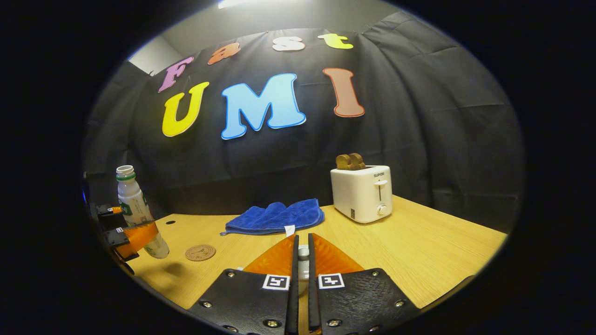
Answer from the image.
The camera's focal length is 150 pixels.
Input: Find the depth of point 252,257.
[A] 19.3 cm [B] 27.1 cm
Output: B
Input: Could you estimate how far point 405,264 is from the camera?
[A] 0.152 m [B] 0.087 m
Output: A
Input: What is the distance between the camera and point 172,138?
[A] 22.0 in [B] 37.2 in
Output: A
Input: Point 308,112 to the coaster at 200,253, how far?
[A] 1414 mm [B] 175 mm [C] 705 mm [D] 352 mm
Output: C
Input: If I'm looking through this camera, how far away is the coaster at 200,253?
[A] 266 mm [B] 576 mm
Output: A
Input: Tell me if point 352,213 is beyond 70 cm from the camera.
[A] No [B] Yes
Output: A
